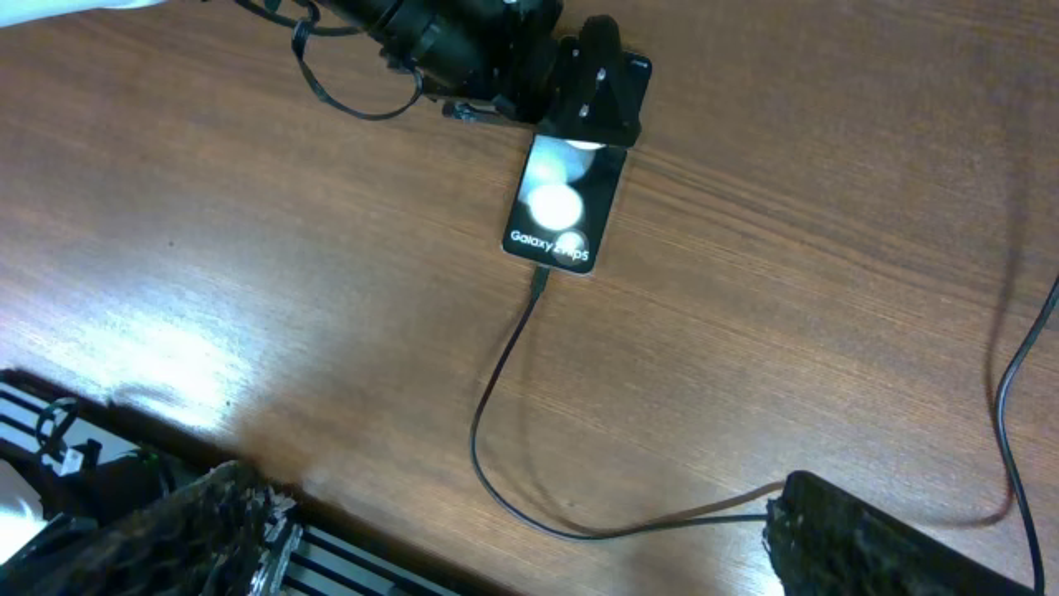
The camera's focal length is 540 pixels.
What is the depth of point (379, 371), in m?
0.43
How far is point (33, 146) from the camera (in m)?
0.50
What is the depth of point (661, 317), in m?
0.40
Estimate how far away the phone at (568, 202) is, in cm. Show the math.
True size: about 7.1 cm
Edges: (520, 188), (609, 214)
Size in the image = sqrt((609 - 520)^2 + (214 - 188)^2) = 93 px
Distance from the camera = focal length * true size / size in the image = 540 * 7.1 / 93 = 41.2 cm
